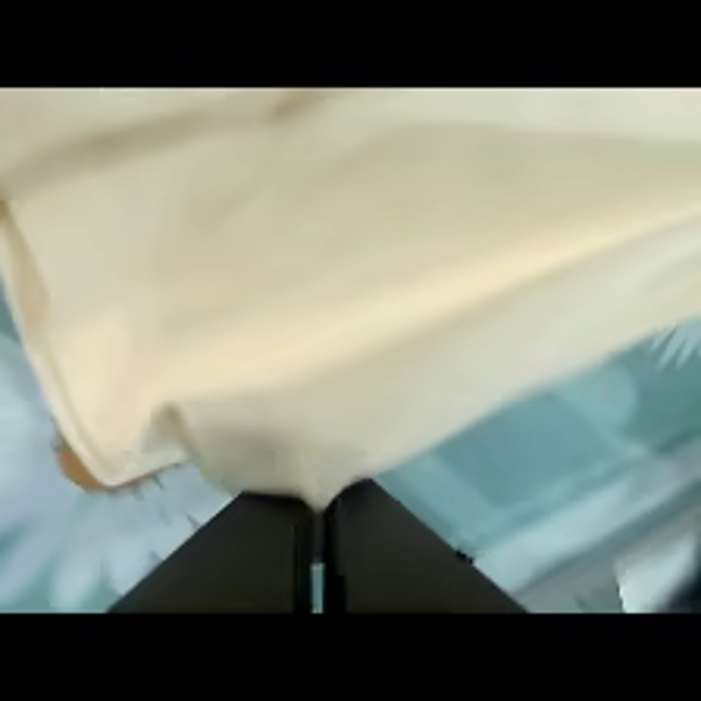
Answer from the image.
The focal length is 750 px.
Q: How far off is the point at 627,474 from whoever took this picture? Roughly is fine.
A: 441 mm
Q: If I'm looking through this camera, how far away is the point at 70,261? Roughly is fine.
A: 181 mm
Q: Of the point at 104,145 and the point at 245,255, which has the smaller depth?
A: the point at 104,145
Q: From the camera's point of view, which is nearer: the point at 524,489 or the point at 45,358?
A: the point at 45,358
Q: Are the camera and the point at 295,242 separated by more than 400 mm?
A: no
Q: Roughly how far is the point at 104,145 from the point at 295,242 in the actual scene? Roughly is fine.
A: 60 mm
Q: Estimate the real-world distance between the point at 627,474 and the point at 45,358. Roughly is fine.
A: 358 mm
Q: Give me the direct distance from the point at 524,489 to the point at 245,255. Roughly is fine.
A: 232 mm
